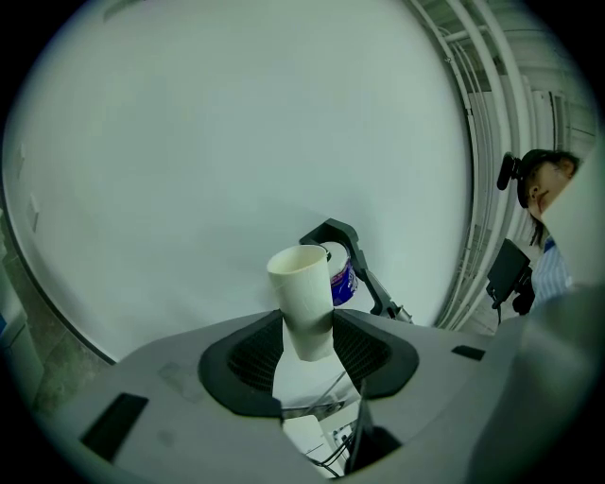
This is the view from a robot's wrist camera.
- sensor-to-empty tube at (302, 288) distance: 10 centimetres.
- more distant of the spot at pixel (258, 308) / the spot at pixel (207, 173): The spot at pixel (258, 308).
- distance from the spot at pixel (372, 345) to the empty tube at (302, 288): 6 centimetres.
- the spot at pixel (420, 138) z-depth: 39 centimetres.
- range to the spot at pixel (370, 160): 34 centimetres.
